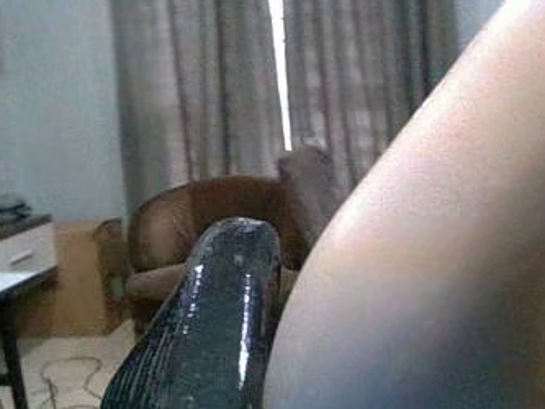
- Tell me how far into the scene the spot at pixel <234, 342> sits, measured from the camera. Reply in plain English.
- That's 6.4 centimeters.
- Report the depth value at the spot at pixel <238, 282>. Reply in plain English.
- 7.3 centimeters.
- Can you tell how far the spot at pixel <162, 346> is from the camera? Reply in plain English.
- Around 6.5 centimeters.
